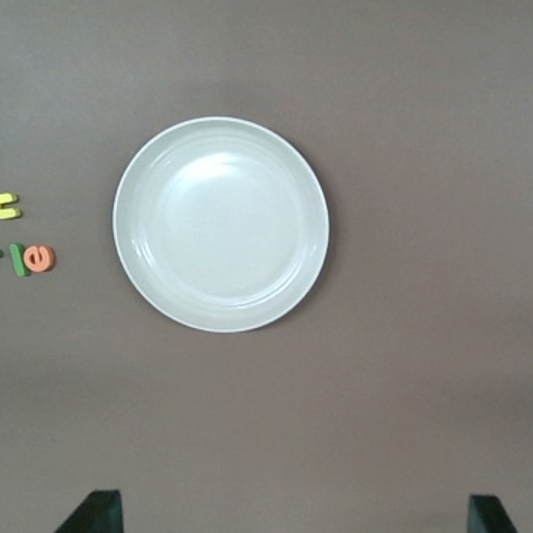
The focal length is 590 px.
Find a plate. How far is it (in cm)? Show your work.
Pixel: (219, 208)
Edge pixels: (144, 147), (298, 301)
Apparent size = sqrt((298 - 144)**2 + (301 - 147)**2) = 218 px
True size ~ 19.9 cm
Distance = focal length * true size / apparent size = 590 * 19.9 / 218 = 53.9 cm
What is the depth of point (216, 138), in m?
0.539
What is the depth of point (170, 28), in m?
0.530
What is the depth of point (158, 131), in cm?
54.9
